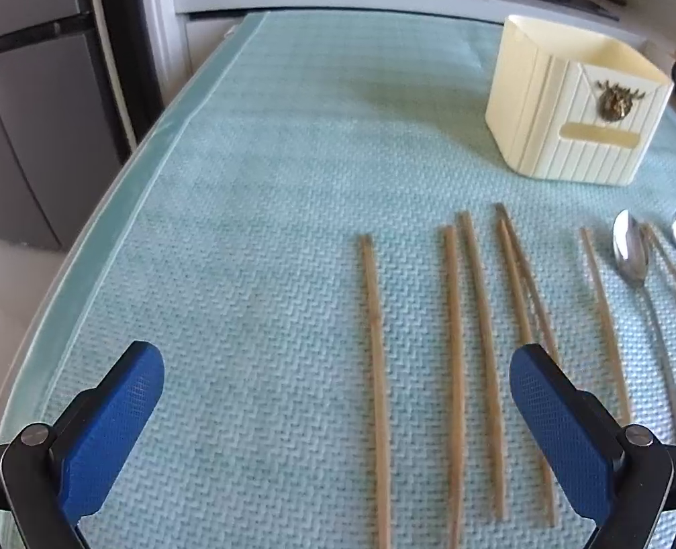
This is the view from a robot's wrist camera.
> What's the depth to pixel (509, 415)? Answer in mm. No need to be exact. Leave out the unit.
216
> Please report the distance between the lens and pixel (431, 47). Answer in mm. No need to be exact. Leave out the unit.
558
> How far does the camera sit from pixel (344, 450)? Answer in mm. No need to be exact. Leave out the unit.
206
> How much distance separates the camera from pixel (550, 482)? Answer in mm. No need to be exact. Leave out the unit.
185
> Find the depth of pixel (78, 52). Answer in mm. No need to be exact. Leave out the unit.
664
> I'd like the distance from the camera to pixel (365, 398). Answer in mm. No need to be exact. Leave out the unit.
226
